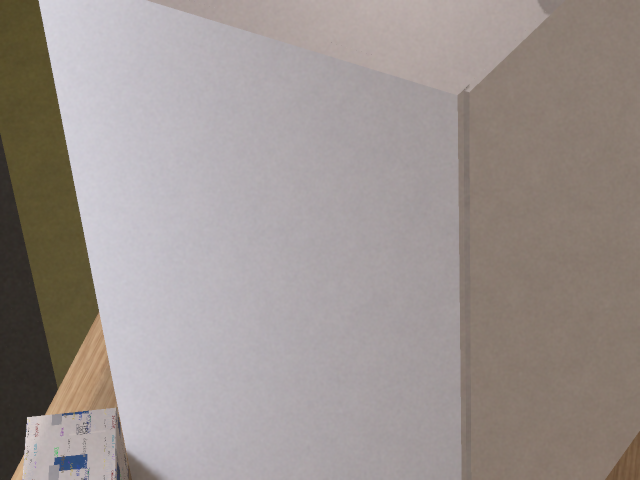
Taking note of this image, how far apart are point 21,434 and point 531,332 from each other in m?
1.255

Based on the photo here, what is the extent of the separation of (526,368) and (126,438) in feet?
1.123

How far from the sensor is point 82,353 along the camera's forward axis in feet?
4.623

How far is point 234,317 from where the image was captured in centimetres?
104.5

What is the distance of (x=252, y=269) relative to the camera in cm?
100.6

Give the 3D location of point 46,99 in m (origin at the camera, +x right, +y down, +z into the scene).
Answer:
(-0.553, -0.284, 3.230)

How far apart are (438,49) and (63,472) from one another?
0.509m

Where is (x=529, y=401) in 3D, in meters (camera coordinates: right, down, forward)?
(0.138, 0.106, 1.051)

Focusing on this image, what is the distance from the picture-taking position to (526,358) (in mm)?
1021

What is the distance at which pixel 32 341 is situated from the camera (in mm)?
2137

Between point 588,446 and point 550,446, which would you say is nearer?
point 550,446

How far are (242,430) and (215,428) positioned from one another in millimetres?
27

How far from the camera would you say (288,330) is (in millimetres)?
1019

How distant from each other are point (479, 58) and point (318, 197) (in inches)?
5.41

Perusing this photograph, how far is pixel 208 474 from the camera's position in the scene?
1.172m

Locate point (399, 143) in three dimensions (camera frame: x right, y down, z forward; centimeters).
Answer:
(4.3, -5.2, 86.8)

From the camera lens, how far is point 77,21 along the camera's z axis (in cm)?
96.9

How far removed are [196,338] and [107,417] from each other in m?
0.195

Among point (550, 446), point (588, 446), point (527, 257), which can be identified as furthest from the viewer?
point (588, 446)

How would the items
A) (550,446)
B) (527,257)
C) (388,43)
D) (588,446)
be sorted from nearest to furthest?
(388,43) < (527,257) < (550,446) < (588,446)

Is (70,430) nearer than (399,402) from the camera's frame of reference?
No

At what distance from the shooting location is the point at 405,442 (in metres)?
1.013

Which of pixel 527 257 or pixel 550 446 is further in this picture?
pixel 550 446
